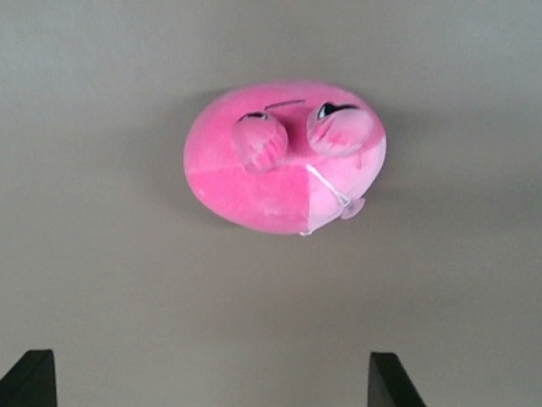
width check, the pink toy at (282, 155) vs 0.1 m: is it wider
(yes/no)

yes

What is the distance between the camera and the pink toy at (282, 155)?

~0.406 m

